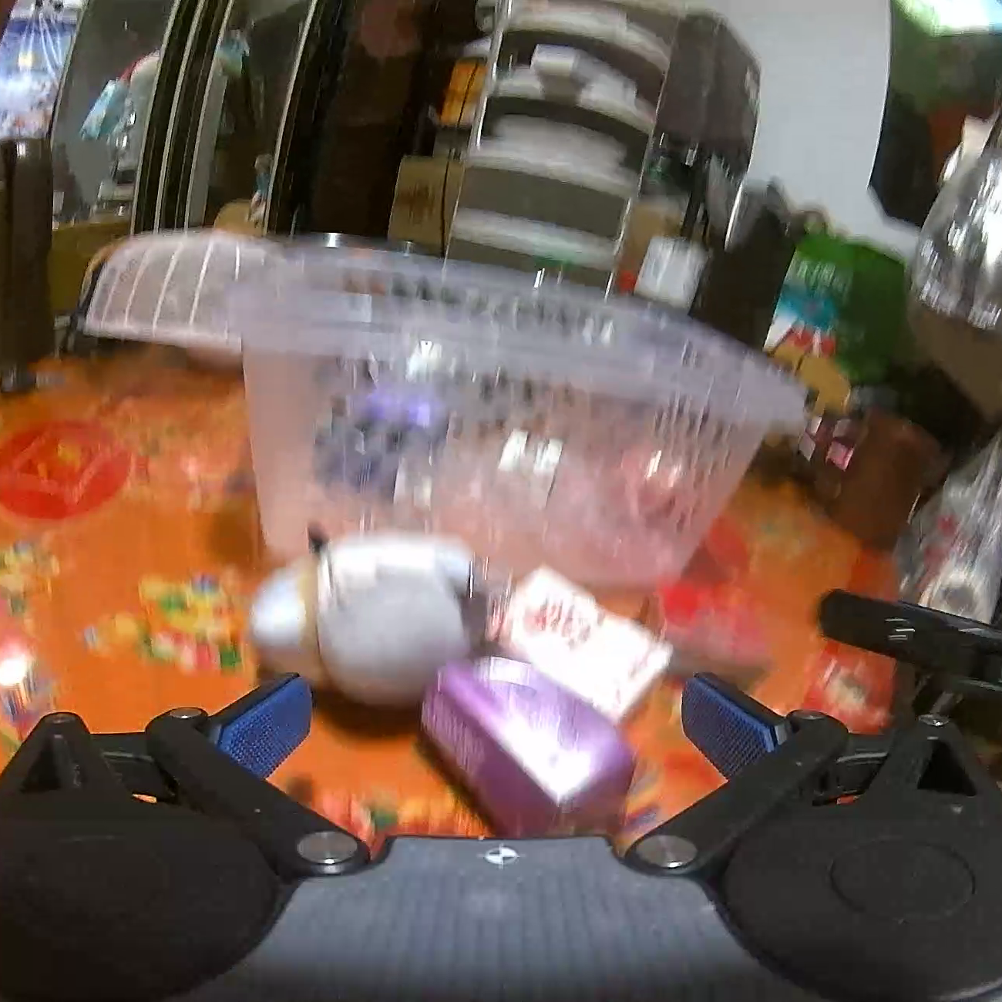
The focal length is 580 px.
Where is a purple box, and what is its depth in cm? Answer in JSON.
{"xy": [549, 767], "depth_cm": 15.8}
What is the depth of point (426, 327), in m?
0.193
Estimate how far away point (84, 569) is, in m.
0.230
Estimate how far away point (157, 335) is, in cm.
36.9
